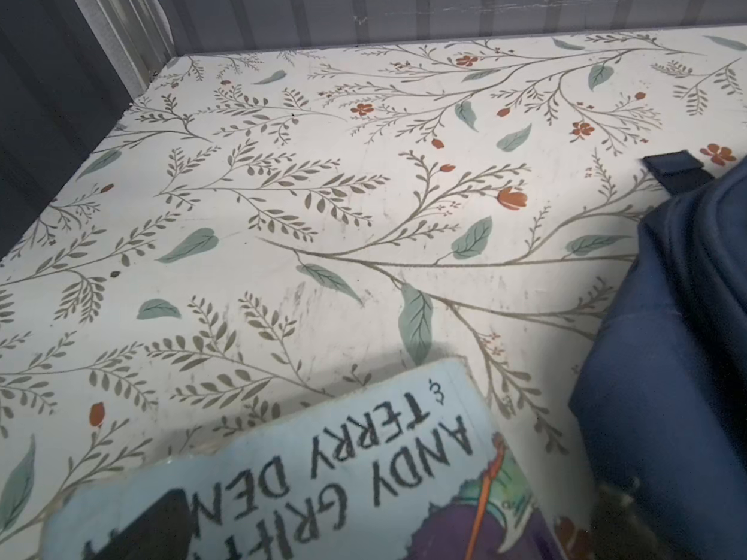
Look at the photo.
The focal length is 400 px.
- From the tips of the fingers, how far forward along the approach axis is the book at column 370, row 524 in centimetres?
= 1.0
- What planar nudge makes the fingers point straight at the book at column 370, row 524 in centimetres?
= left by 0.4, then down by 2.0
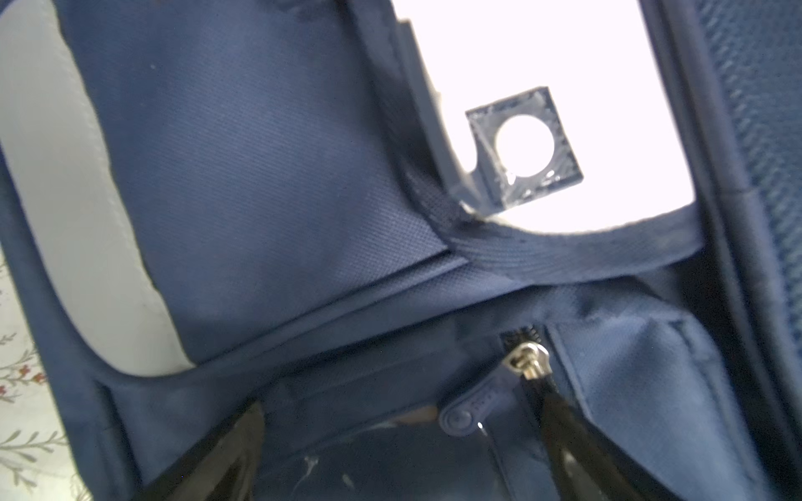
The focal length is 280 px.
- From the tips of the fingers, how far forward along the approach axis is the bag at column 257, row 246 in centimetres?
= 1.8
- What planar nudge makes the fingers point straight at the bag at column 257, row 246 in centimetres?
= left by 4.4, then up by 4.9
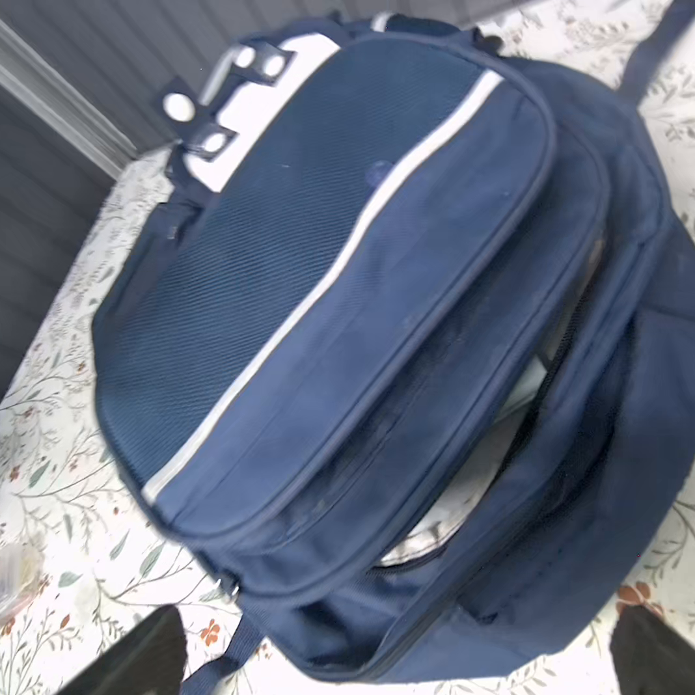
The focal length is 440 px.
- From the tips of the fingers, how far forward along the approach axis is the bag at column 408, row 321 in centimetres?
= 9.1
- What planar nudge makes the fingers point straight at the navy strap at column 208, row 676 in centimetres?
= left by 11.7, then down by 18.2
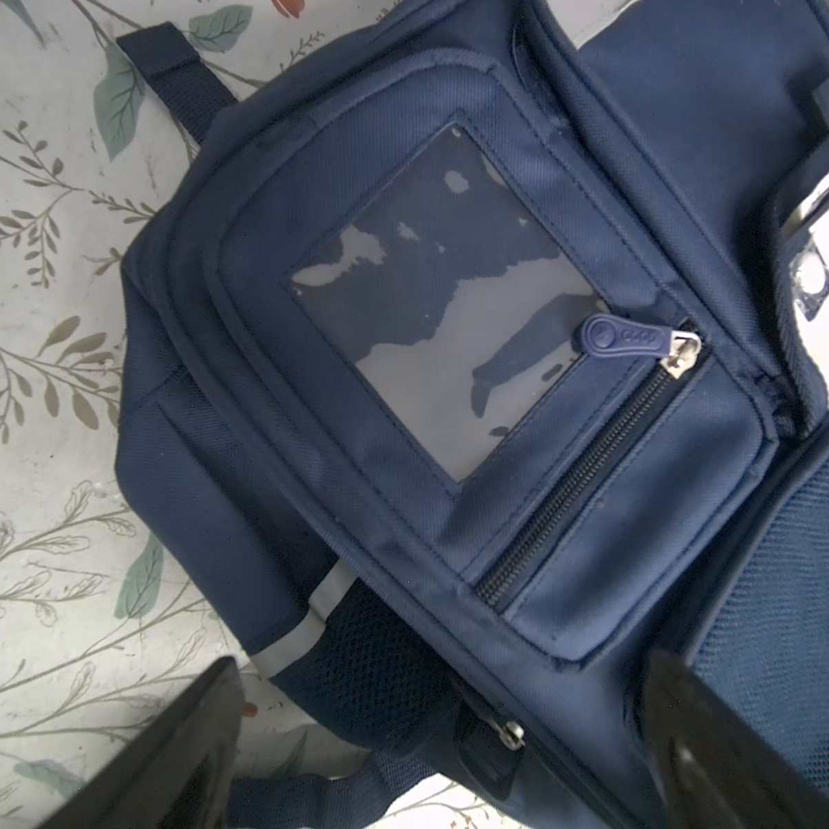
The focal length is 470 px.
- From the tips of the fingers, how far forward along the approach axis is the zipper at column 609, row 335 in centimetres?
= 8.4
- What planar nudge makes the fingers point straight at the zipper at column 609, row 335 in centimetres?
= right by 5.7, then up by 4.1
